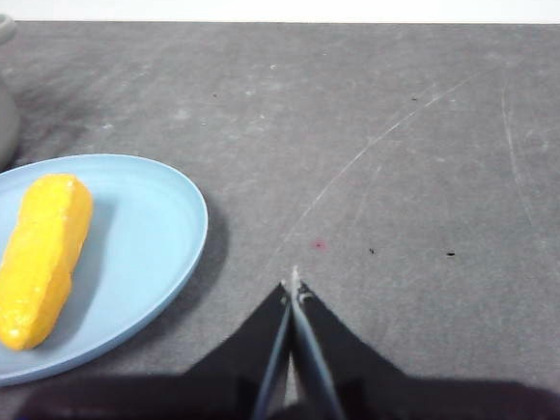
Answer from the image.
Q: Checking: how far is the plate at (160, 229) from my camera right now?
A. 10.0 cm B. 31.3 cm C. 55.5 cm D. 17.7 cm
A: B. 31.3 cm
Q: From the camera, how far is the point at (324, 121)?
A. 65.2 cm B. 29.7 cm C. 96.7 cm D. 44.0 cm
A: D. 44.0 cm
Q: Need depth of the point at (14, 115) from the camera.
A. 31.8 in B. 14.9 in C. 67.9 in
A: B. 14.9 in
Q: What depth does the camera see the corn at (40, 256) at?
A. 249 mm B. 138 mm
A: A. 249 mm
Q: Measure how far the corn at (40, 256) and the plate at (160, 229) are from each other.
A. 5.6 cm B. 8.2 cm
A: B. 8.2 cm
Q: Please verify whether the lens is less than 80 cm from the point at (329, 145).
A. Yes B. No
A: A. Yes
